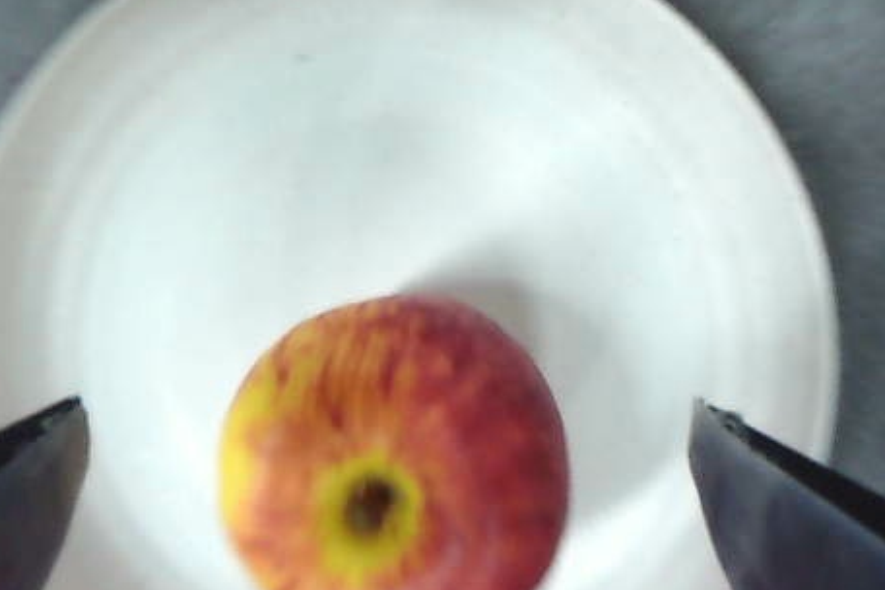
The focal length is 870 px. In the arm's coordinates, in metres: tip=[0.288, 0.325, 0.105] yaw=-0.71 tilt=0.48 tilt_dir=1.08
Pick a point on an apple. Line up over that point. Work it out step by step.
Apple: at (396, 470)
Spot straight below the gripper: (421, 410)
Gap right in the picture ≈ -0.005 m
Gap up in the picture ≈ -0.011 m
Picture right, in the arm's axes = (cos(yaw), sin(yaw)) = (cos(-0.71), sin(-0.71)) = (0.758, -0.652)
Picture up, in the arm's axes = (-sin(yaw), cos(yaw)) = (0.652, 0.758)
Move = gap right * picture right + gap up * picture up = -0.005 * (0.758, -0.652) + (-0.011) * (0.652, 0.758) = (-0.011, -0.005) m
Target = tip + move = (0.288, 0.325) + (-0.011, -0.005) = (0.277, 0.320) m
Length of the move = sqrt((-0.011)^2 + (-0.005)^2) = 0.012 m
Already lined up (within 0.02 m)? 0.012 < 0.02, so yes
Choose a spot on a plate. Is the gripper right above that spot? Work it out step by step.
Plate: at (354, 82)
Spot straight below the gripper: (421, 410)
Gap right in the picture ≈ -0.023 m
Gap up in the picture ≈ 0.075 m
Picture right, in the arm's axes = (cos(yaw), sin(yaw)) = (cos(-0.71), sin(-0.71)) = (0.758, -0.652)
Picture up, in the arm's axes = (-sin(yaw), cos(yaw)) = (0.652, 0.758)
Move = gap right * picture right + gap up * picture up = -0.023 * (0.758, -0.652) + 0.075 * (0.652, 0.758) = (0.031, 0.072) m
Target = tip + move = (0.288, 0.325) + (0.031, 0.072) = (0.319, 0.397) m
Length of the move = sqrt(0.031^2 + 0.072^2) = 0.078 m
Lined up (within 0.02 m)? 0.078 >= 0.02, so no
